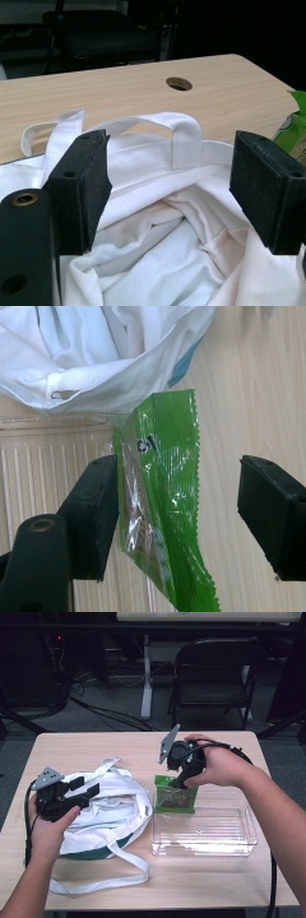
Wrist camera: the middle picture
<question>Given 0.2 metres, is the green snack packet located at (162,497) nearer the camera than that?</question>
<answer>yes</answer>
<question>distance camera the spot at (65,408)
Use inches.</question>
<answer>approximately 7.0 inches</answer>
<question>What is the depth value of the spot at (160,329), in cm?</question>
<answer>approximately 21.9 centimetres</answer>
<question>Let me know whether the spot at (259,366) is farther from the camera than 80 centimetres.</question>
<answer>no</answer>
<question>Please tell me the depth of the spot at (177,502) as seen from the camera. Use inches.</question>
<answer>approximately 5.2 inches</answer>
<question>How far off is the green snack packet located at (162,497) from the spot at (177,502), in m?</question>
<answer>approximately 0.010 metres</answer>
